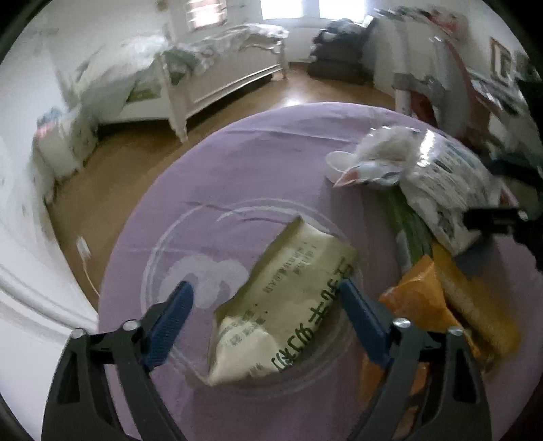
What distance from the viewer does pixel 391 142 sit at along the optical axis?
0.439 feet

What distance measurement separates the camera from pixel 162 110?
115.8 cm

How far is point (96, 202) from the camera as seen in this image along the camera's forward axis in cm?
110.6

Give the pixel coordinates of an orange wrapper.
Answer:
(417, 295)

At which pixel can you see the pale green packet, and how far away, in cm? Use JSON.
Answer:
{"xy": [285, 305], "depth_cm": 10.4}

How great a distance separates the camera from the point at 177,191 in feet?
0.59

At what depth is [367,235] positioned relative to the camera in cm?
14.5

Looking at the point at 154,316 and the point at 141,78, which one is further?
the point at 141,78

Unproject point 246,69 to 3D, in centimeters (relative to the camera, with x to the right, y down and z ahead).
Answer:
(-18.9, -148.7, 155.1)

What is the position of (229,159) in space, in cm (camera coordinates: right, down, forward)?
(-3.7, -6.9, 20.2)

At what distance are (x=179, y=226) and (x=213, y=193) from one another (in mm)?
42

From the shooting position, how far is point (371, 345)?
68mm

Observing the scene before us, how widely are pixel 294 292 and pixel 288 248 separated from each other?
0.03 m

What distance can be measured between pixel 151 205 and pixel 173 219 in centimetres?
3.4

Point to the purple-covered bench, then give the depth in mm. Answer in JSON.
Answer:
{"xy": [237, 163], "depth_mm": 199}

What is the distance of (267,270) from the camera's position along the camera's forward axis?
0.12 metres

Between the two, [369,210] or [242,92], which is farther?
[242,92]

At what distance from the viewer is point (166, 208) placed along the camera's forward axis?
170mm

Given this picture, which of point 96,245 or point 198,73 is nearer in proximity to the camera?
point 96,245

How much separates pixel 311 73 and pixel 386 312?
3.02m
